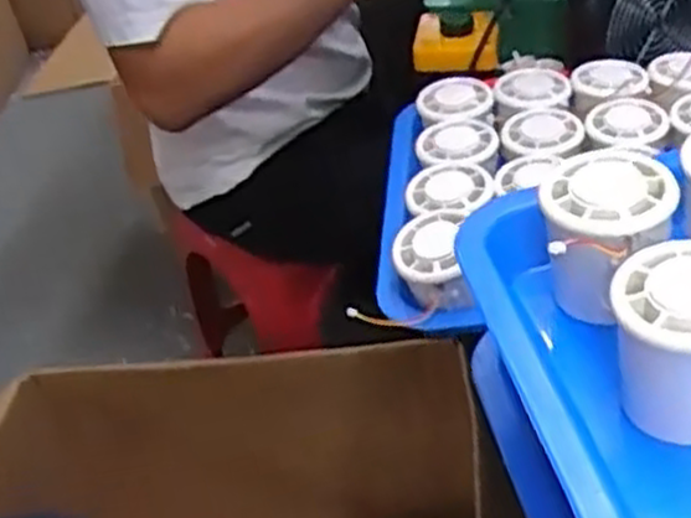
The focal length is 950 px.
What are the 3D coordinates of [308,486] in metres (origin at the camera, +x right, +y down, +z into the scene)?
(-0.043, 0.276, 1.167)

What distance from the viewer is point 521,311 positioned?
1.449 feet

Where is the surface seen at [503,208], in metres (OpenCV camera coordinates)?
(0.072, -0.023, 0.426)

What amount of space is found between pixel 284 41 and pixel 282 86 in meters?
0.224

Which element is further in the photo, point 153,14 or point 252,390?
point 252,390

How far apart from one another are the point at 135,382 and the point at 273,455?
0.613 ft

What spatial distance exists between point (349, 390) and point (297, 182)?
9.85 inches

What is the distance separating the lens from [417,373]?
3.471ft

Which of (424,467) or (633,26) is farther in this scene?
(424,467)

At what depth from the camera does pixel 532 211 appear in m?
0.426

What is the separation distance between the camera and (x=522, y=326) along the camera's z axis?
445mm

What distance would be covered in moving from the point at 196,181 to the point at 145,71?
285 mm

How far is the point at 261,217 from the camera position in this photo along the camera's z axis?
3.726ft

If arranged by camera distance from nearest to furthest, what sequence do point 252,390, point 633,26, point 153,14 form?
point 633,26 → point 153,14 → point 252,390

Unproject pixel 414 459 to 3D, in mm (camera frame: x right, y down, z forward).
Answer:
(84, 239, 1131)

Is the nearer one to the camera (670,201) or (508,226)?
(670,201)

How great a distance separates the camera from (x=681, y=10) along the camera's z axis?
756mm

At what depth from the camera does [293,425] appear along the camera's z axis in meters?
1.118

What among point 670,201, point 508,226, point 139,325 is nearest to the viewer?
point 670,201

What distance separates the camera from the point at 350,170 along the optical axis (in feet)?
3.746

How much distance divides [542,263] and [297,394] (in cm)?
68.7

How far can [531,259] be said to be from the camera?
1.416 ft

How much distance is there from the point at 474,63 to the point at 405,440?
51.4 centimetres
